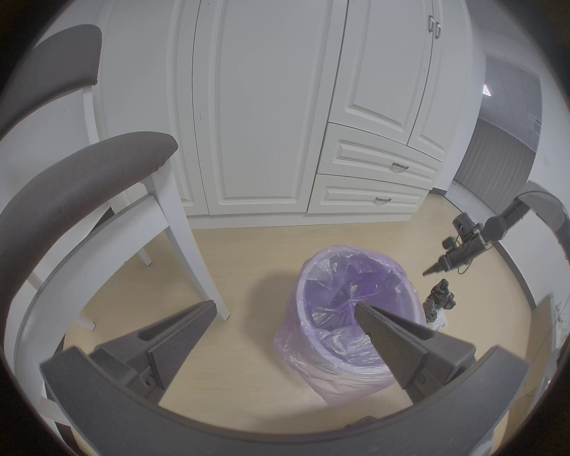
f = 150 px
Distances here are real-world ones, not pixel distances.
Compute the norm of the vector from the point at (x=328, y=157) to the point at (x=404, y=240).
65.5 cm.
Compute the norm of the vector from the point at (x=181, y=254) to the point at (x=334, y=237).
62.4 cm.
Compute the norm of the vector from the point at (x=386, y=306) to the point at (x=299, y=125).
52.4 cm.
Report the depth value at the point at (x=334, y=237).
68.7 cm.
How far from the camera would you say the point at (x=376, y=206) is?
71.4 cm.
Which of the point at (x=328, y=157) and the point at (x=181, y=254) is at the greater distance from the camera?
The point at (x=328, y=157).
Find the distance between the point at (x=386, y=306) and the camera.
25.6 cm.
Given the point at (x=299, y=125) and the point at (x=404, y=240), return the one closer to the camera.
The point at (x=299, y=125).
